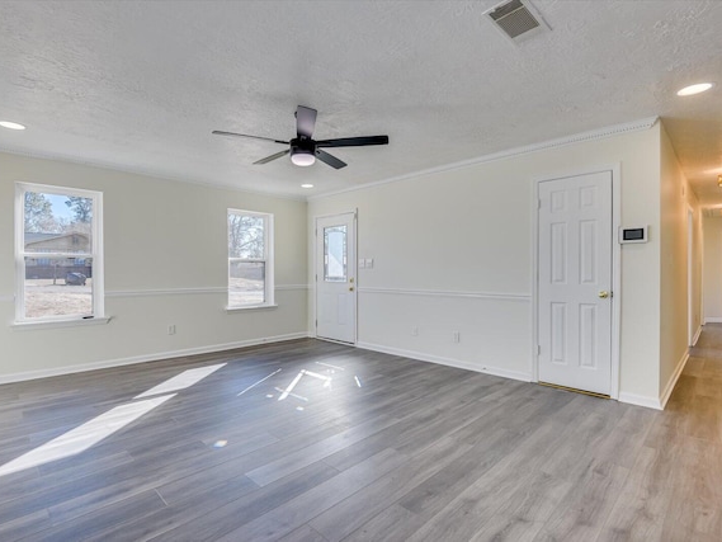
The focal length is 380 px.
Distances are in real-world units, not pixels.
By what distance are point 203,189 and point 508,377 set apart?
15.8 feet

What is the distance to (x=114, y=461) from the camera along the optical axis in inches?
95.3

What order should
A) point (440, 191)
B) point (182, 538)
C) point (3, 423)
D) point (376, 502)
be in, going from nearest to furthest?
1. point (182, 538)
2. point (376, 502)
3. point (3, 423)
4. point (440, 191)

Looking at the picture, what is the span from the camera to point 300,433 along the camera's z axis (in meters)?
2.87

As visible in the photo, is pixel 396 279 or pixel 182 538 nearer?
pixel 182 538

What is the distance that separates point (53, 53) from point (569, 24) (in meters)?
2.95

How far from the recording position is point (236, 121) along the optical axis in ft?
10.7

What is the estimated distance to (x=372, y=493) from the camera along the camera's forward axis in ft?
6.98

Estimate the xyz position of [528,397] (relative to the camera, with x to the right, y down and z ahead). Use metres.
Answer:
(1.58, 1.20, 3.69)

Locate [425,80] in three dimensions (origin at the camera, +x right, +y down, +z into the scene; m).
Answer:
(0.44, -1.30, 2.64)

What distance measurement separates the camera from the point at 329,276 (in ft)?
21.6

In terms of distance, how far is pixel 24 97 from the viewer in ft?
9.20

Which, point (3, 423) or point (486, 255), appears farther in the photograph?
point (486, 255)

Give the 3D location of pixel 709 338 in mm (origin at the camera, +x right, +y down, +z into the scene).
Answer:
(6224, 1203, 7067)

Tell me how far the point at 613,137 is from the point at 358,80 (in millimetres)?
2573

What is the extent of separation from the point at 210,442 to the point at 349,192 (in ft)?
14.3

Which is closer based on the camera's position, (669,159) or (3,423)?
(3,423)

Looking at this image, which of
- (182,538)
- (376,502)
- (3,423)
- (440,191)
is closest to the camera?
(182,538)

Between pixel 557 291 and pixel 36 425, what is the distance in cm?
480

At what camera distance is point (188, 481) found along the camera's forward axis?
7.26 feet

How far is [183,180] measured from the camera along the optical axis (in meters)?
5.38

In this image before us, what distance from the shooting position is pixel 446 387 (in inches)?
157

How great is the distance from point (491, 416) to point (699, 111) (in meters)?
3.01
